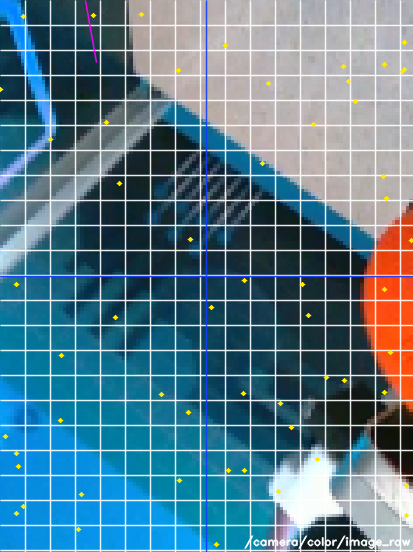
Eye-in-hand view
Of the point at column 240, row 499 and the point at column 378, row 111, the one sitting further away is the point at column 240, row 499.
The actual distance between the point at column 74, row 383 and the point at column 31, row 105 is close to 33 centimetres.
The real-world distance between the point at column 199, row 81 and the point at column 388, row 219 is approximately 29 centimetres.
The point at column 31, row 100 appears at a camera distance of 73 centimetres.
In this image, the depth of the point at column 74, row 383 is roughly 79 centimetres.
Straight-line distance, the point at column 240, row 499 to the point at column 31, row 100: 52 centimetres.
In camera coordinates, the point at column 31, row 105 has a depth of 74 centimetres.
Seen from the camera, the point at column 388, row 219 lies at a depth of 74 centimetres.
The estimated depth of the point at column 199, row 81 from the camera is 77 centimetres.
